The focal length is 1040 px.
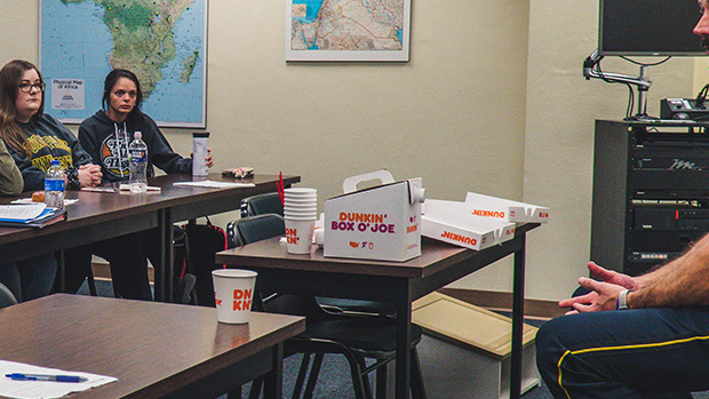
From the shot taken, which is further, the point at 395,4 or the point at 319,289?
the point at 395,4

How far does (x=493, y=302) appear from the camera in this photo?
6.09m

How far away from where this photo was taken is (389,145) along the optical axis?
6142mm

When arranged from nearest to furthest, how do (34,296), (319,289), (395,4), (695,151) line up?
(319,289), (34,296), (695,151), (395,4)

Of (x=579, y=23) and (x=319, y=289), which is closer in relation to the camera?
(x=319, y=289)

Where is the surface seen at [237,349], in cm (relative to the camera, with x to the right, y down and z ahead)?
(-23, 29, 202)

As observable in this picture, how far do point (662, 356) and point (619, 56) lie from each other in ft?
10.4

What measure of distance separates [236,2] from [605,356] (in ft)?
14.2

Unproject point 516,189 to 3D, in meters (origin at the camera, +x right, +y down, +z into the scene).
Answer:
(0.90, -0.06, 5.94)

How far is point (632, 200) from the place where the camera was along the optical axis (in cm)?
497

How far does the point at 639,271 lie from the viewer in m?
5.07

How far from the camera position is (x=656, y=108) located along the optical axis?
18.2 ft

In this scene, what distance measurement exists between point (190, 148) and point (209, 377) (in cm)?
472

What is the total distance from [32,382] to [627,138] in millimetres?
3860

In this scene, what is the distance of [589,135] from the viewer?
5599 millimetres

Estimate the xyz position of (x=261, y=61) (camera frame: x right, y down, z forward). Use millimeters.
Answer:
(-567, -842, 6294)

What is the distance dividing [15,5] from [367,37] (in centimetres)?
241

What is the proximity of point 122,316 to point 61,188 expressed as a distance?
5.60ft

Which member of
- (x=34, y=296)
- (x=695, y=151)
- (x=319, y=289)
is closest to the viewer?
(x=319, y=289)

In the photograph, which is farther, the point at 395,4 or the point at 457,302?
the point at 395,4

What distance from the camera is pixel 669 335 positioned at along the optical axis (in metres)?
2.43

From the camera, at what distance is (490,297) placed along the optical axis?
240 inches

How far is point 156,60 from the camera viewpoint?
644 centimetres
